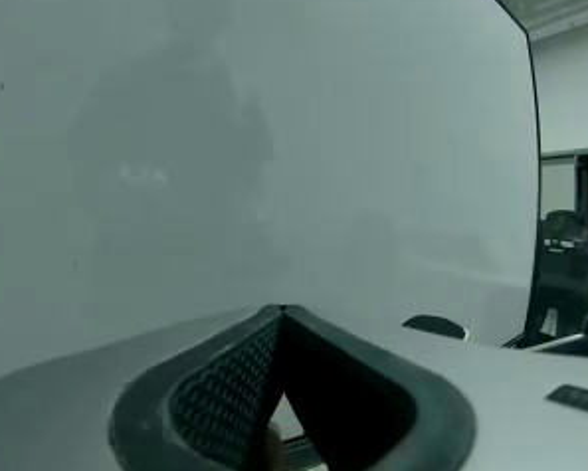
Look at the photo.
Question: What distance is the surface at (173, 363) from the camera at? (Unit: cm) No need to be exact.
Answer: 8 cm

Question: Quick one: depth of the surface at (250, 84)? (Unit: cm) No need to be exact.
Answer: 24 cm

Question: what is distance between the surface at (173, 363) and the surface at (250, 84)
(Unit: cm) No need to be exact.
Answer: 23 cm

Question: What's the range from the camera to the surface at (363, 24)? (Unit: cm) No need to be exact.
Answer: 29 cm

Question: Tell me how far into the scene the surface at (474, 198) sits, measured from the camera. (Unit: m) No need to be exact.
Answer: 0.44 m

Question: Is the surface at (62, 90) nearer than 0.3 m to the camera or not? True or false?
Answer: true

